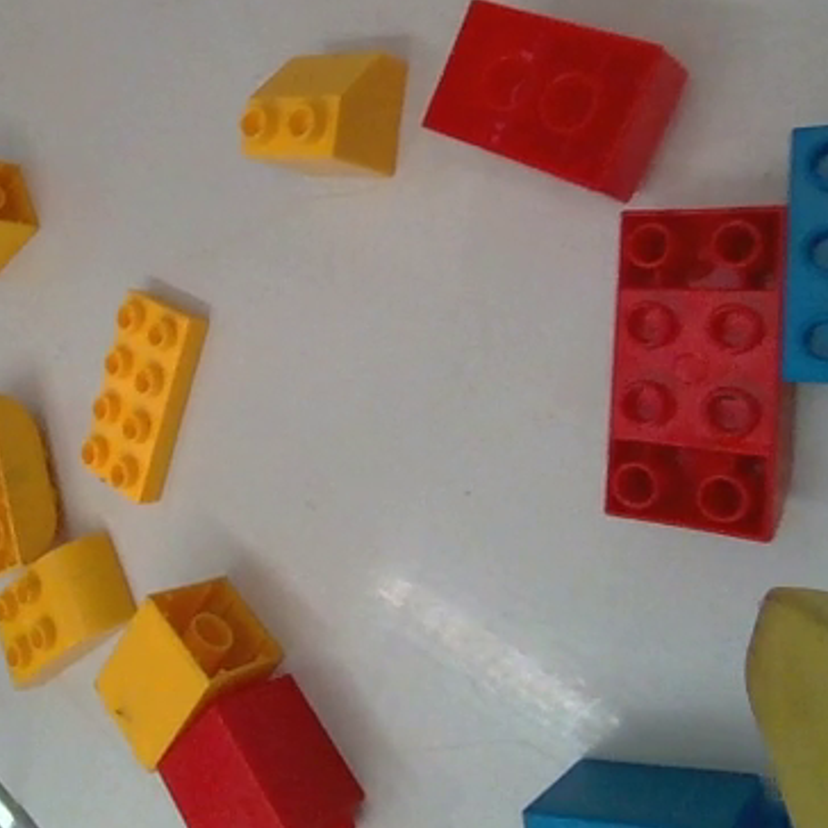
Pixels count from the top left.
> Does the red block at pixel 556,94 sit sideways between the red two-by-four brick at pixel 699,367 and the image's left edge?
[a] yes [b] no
[a]
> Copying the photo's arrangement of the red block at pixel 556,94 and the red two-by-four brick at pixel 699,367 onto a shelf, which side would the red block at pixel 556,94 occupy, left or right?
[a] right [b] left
[b]
